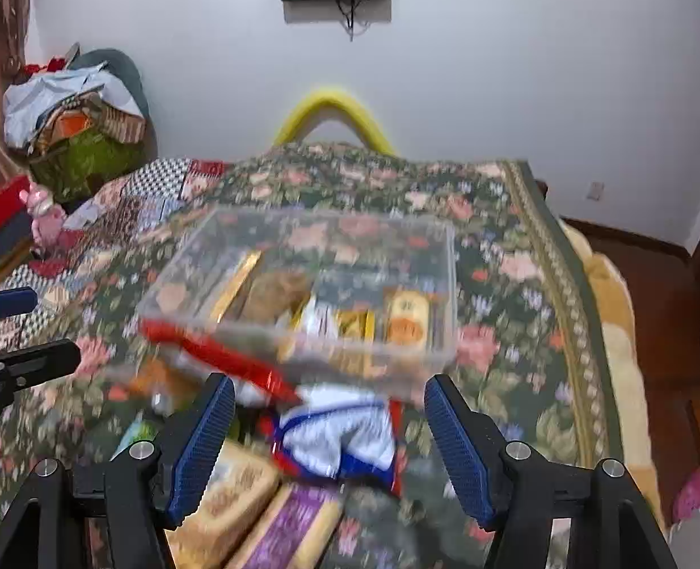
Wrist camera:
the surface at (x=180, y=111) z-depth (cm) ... 139
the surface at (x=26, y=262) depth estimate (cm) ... 69
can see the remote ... No
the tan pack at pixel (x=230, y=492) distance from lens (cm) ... 17
